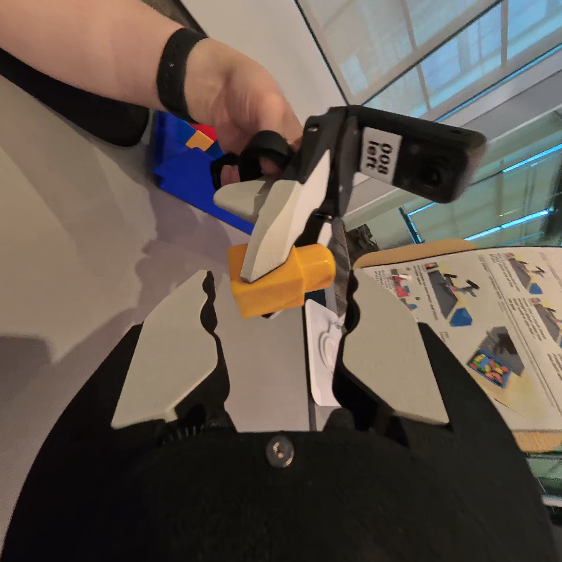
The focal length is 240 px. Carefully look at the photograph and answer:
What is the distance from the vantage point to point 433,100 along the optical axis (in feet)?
8.701

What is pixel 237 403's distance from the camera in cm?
32.6

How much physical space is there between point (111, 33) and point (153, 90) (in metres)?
0.049

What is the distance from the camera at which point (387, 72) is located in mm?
2425

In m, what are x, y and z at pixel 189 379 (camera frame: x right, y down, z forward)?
(-0.026, 0.028, 0.069)

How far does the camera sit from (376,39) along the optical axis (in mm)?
2211

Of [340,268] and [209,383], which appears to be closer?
[209,383]

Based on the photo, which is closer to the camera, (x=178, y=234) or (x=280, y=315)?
(x=178, y=234)

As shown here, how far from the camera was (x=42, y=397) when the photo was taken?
19.0 centimetres

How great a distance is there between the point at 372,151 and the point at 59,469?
22.7 cm

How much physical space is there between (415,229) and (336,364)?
202.95 inches

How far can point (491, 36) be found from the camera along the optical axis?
221.2 cm

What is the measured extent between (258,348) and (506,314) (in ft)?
1.313

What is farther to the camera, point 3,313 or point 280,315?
point 280,315

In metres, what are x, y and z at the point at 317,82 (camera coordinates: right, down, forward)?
(0.365, -1.982, 2.427)

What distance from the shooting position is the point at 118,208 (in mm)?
287

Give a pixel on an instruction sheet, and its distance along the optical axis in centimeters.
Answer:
(481, 319), 38.6 centimeters

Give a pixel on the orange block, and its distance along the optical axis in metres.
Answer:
(269, 291), 0.125 metres

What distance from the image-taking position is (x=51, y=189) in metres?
0.241
